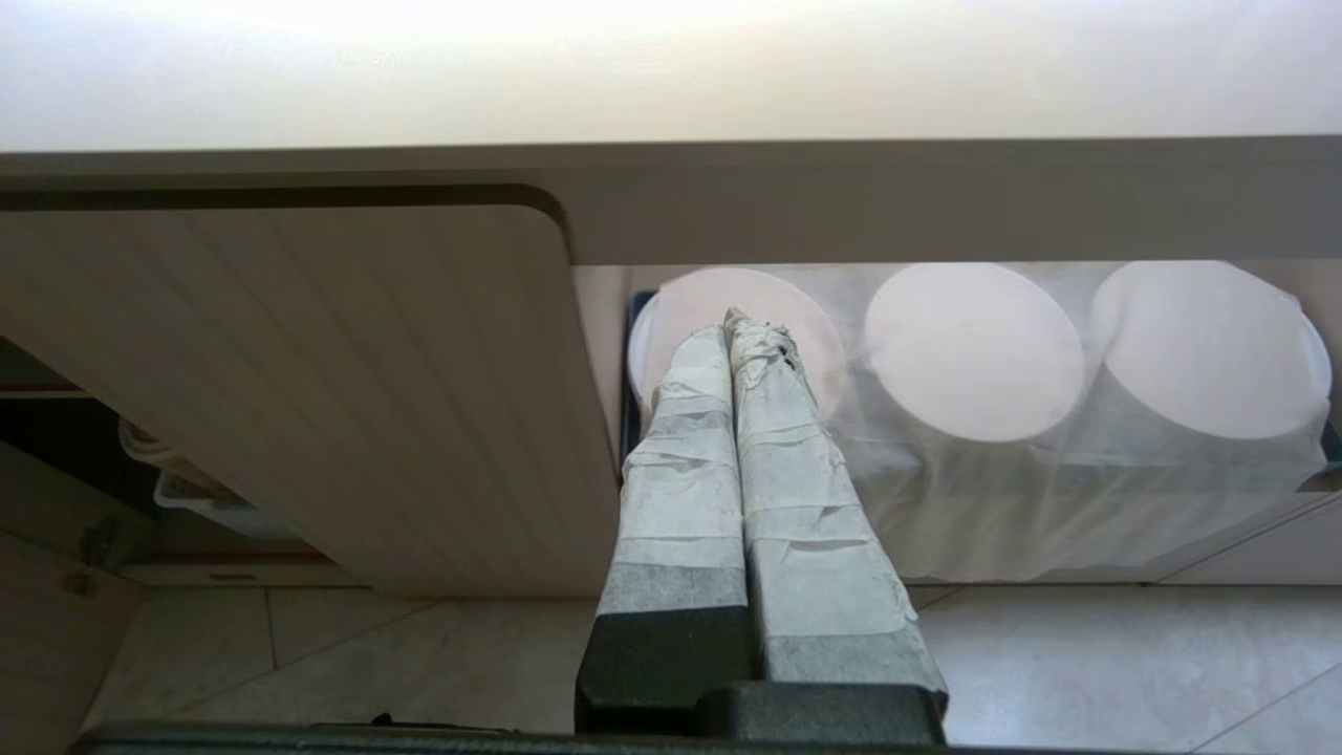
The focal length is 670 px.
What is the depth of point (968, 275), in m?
0.765
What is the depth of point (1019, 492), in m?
0.705
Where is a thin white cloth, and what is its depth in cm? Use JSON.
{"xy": [1047, 492], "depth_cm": 70.2}
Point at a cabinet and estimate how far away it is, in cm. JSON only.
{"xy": [316, 378], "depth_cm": 46.6}
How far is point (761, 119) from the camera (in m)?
0.306
